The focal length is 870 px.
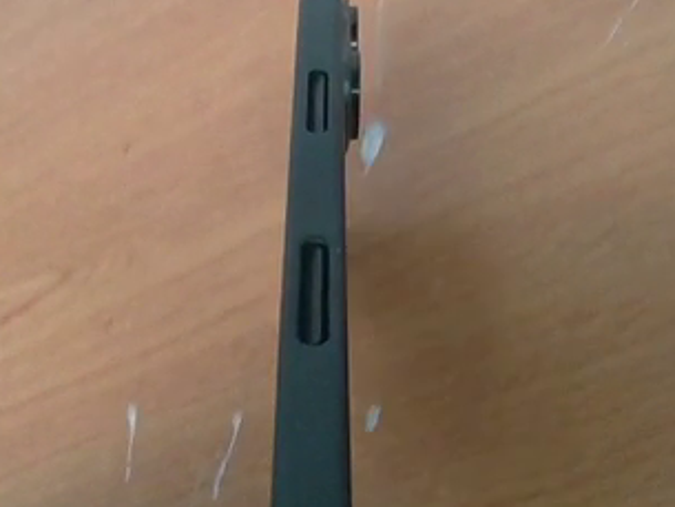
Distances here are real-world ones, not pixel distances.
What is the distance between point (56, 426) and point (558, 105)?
15.3 centimetres

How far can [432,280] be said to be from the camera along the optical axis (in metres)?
0.200

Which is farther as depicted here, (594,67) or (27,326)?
(27,326)

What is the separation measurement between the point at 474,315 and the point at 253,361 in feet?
0.184

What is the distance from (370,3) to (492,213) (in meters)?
0.077

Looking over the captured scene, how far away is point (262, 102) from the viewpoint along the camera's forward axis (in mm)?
244

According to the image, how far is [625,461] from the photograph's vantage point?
16.7cm

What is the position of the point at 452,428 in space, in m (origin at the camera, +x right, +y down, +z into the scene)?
(0.024, 0.037, 0.184)

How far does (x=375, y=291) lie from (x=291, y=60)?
0.078 meters

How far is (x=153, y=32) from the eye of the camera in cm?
27.5

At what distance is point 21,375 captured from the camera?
243 mm

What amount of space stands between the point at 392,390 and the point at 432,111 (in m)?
0.071

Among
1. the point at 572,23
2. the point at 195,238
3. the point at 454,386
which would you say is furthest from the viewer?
the point at 195,238

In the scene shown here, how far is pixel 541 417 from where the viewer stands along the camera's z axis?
177mm

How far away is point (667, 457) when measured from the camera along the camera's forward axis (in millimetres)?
164

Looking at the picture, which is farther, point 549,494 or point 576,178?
point 576,178

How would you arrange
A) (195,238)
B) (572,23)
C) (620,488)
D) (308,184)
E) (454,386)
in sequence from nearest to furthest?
(308,184) < (620,488) < (454,386) < (572,23) < (195,238)

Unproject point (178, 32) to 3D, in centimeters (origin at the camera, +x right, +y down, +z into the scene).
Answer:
(-5.0, -6.8, 27.0)

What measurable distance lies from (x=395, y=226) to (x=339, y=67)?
77 mm

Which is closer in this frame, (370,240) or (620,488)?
(620,488)

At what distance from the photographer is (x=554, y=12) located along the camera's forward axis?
214 millimetres

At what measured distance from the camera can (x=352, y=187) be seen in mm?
219

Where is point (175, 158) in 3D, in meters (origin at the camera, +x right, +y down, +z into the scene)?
(-0.047, -0.027, 0.249)
